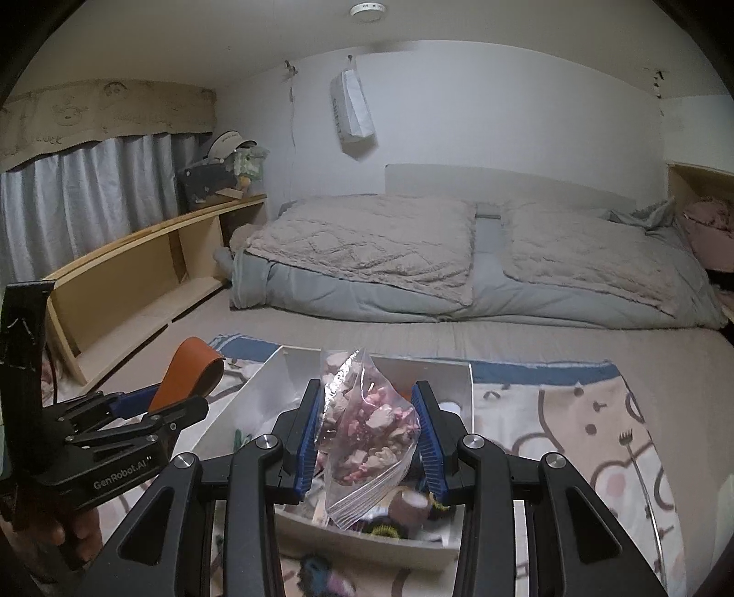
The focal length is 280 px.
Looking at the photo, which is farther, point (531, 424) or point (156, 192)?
point (156, 192)

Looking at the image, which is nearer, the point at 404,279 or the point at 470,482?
the point at 470,482

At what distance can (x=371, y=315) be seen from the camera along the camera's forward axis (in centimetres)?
74.9

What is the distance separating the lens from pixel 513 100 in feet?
2.43

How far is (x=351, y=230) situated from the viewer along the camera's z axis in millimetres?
824

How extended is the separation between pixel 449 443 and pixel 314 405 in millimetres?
50

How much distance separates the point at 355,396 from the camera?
0.368 ft

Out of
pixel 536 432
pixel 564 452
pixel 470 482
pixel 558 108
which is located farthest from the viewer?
pixel 558 108

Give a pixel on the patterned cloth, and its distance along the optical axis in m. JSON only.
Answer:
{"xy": [573, 413], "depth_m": 0.375}

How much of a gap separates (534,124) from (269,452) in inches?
48.55

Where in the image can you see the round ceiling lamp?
(368, 10)

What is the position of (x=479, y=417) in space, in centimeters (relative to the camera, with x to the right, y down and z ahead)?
(17.4, 16.1, 40.4)

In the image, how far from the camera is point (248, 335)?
688 mm

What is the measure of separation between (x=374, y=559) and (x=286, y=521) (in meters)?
0.10

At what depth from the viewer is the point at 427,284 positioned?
73.4 cm

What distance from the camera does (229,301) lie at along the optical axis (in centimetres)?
86.4

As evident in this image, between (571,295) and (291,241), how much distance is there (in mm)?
819

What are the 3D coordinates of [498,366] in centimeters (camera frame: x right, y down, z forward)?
(25.8, 10.1, 51.9)

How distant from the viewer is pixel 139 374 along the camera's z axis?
1.671 ft
